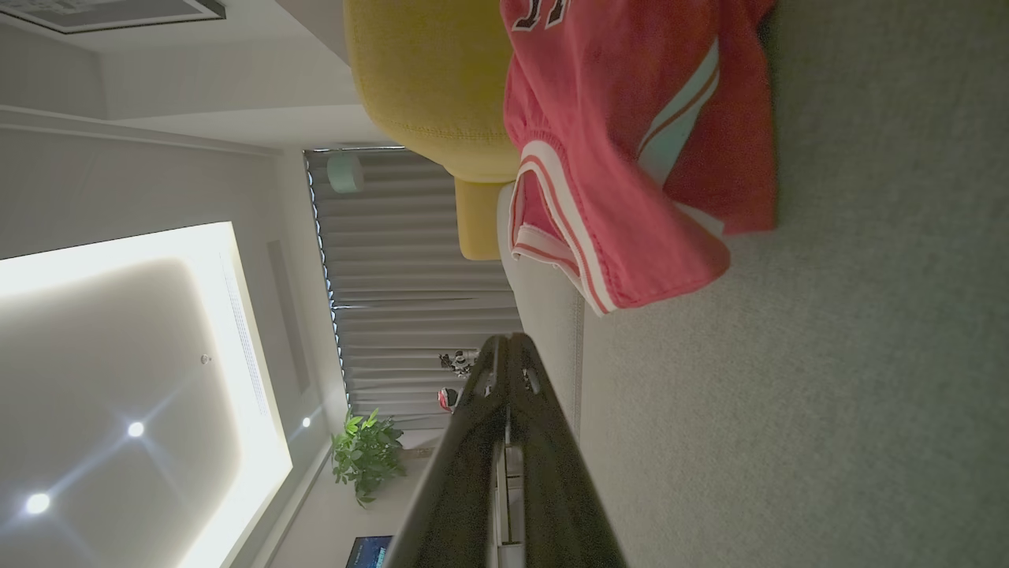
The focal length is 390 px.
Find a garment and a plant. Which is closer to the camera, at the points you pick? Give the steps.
Garment: pixel (639, 93), depth ~ 13.0 cm
Plant: pixel (366, 446), depth ~ 364.2 cm
Compare the depths: 13.0 < 364.2
Closer: garment
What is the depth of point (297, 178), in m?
3.571
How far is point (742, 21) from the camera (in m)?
0.138
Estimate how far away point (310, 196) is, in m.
3.633
